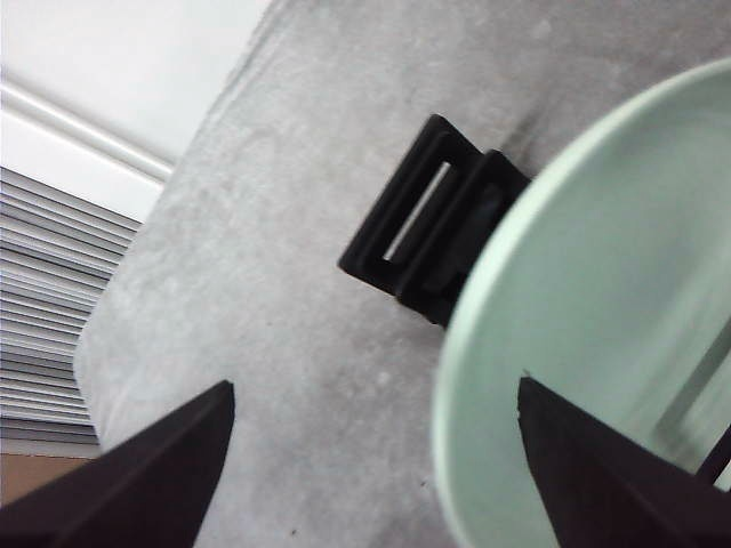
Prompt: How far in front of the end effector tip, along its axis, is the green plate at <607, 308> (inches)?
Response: Around 2.1 in to go.

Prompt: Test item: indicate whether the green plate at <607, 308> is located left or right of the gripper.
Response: Right, no doubt.

